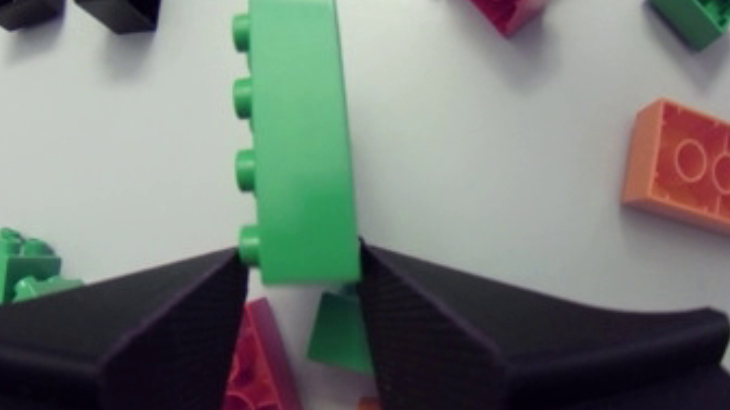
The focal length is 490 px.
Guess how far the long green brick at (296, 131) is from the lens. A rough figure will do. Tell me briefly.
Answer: Somewhere near 11 cm.
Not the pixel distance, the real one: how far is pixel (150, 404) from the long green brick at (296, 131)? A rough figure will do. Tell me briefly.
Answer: About 7 cm.
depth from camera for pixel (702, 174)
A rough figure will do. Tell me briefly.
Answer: Depth: 13 cm.
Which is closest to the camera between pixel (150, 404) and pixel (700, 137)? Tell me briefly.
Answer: Pixel (150, 404), I think.
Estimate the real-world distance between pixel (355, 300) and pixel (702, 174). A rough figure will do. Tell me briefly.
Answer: Just about 11 cm.
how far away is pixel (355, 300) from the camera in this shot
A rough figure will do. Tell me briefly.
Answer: Around 12 cm.
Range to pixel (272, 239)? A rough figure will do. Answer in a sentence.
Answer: The depth is 11 cm.
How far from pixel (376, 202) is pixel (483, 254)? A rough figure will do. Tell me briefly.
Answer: Roughly 4 cm in a straight line.
